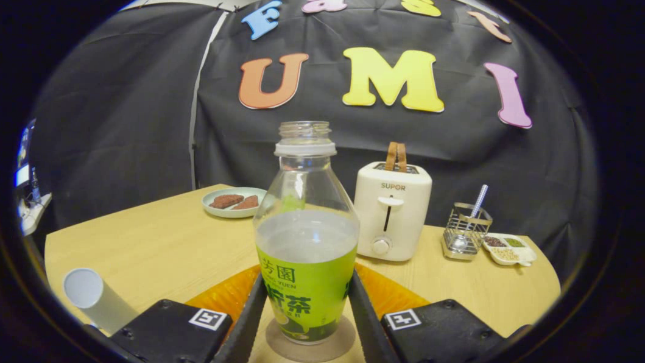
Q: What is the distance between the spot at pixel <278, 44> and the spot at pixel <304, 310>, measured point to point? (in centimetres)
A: 93.7 centimetres
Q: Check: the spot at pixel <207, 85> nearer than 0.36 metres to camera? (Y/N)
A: N
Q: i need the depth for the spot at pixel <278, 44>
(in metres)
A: 0.611 metres
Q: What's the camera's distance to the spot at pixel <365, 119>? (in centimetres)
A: 55.5 centimetres
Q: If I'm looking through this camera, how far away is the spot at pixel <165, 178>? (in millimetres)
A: 699 millimetres
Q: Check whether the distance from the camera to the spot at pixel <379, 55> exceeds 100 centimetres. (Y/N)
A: N
